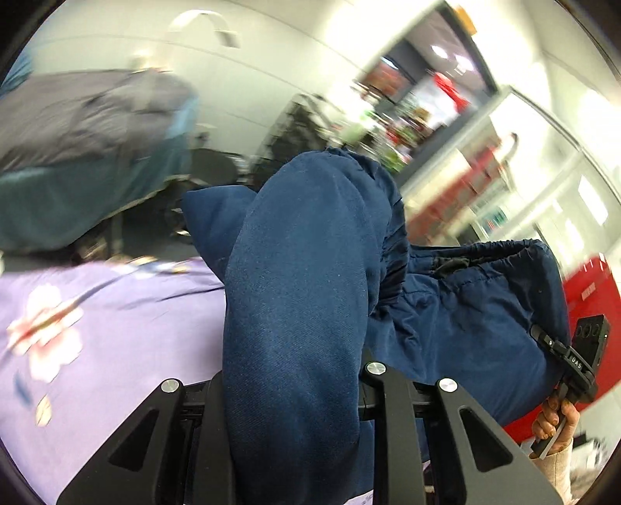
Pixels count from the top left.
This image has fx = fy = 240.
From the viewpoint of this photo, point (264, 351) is 6.6 cm away.
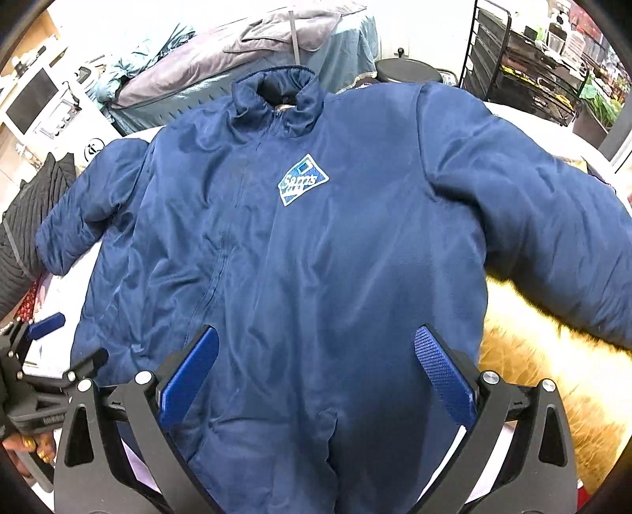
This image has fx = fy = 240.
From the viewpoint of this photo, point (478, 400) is 5.7 cm away.
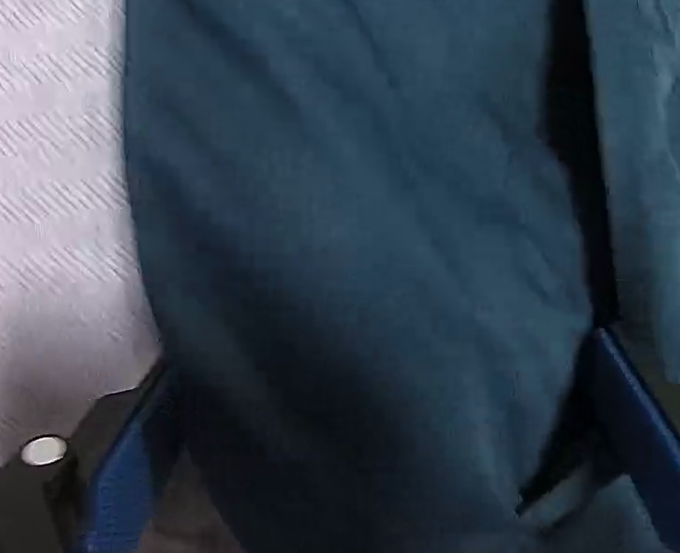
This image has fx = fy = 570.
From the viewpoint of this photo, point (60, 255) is 10.9 cm away.
